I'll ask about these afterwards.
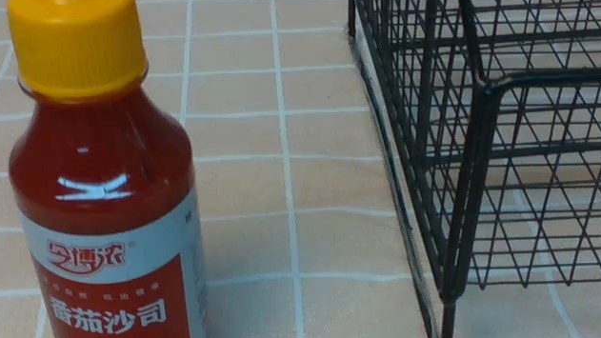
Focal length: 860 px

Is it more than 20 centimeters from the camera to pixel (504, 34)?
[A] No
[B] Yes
[B] Yes
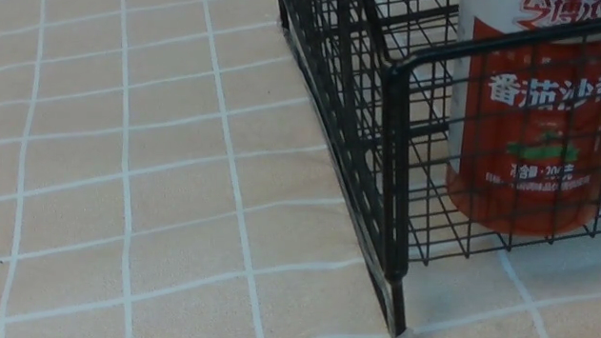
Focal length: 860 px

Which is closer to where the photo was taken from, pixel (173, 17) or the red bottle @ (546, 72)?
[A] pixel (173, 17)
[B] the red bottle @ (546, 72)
[B] the red bottle @ (546, 72)
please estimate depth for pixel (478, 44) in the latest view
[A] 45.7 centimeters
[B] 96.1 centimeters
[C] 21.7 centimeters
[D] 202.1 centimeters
[C] 21.7 centimeters
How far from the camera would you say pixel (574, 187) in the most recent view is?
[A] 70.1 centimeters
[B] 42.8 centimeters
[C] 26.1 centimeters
[C] 26.1 centimeters
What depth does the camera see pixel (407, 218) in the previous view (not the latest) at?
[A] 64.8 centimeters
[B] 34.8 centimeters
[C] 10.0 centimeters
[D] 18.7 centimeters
[B] 34.8 centimeters
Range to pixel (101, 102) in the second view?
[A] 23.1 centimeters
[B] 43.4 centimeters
[B] 43.4 centimeters
